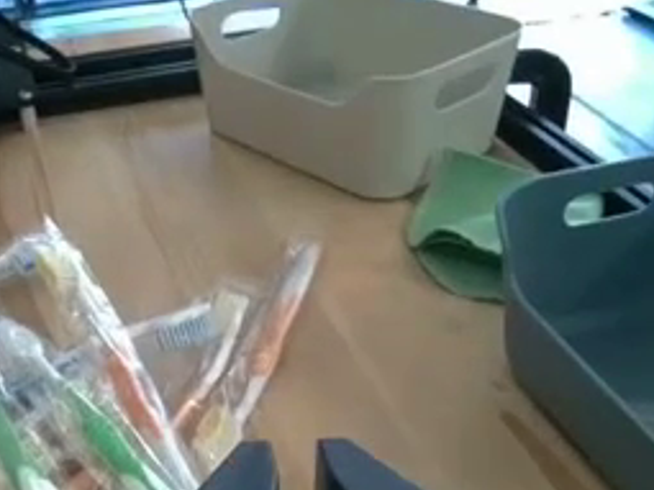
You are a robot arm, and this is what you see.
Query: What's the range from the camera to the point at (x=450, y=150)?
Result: roughly 52.4 cm
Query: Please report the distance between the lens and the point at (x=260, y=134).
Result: roughly 56.7 cm
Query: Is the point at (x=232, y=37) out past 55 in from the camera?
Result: nope
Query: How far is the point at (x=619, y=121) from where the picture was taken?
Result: roughly 269.7 cm
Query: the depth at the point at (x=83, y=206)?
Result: roughly 51.6 cm
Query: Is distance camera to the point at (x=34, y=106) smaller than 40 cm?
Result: nope
